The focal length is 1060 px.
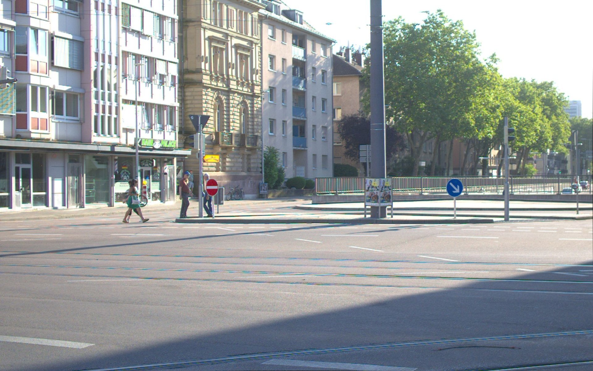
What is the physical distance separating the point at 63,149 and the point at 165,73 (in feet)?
45.1

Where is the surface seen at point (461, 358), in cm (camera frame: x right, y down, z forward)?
(141, 148, 893)

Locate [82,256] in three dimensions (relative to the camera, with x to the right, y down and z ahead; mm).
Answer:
(-4223, 1482, 21093)

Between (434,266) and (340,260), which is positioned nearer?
(434,266)

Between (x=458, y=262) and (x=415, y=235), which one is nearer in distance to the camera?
(x=458, y=262)

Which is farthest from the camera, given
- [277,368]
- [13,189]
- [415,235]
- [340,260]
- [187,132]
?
[187,132]

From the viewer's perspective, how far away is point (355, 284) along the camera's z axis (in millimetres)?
15256

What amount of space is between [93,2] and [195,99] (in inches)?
678

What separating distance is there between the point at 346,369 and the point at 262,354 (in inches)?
38.9

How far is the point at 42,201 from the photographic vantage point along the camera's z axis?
56778 mm

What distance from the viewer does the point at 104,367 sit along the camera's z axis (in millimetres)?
8538

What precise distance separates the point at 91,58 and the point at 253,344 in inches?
2103

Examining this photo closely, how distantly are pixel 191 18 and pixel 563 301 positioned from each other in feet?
220

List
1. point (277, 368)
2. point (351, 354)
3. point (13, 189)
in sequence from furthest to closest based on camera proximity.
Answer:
point (13, 189), point (351, 354), point (277, 368)

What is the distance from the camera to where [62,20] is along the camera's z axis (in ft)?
192

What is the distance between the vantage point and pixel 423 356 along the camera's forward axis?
895 cm

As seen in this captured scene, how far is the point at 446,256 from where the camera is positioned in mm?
20447

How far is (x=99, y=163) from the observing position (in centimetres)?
6350

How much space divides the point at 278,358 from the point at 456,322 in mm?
2791

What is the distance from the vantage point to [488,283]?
15321 millimetres

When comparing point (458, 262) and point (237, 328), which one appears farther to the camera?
point (458, 262)

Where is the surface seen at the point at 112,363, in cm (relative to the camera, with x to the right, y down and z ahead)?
(-149, 147, 865)

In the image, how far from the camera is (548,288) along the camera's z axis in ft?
47.7
